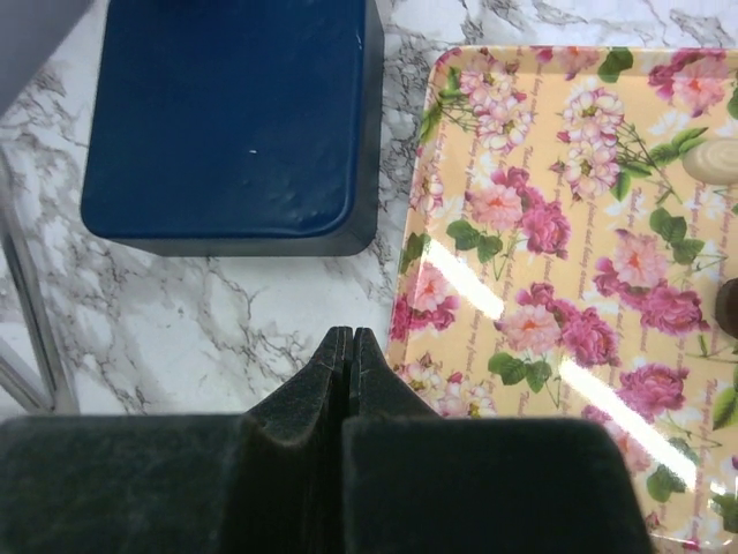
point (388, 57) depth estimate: 330 millimeters
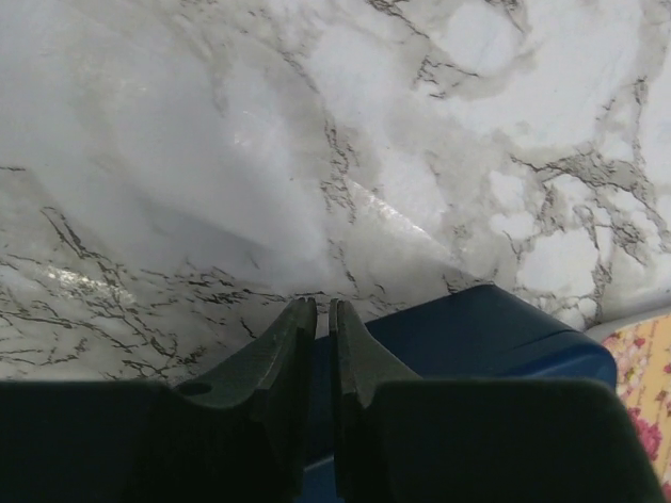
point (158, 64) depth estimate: 141 millimeters
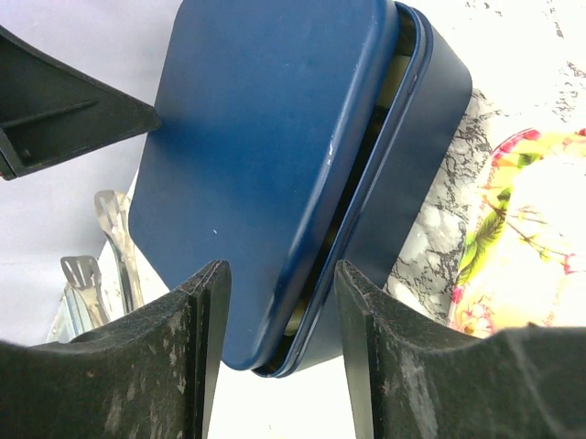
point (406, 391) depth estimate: 55 millimeters
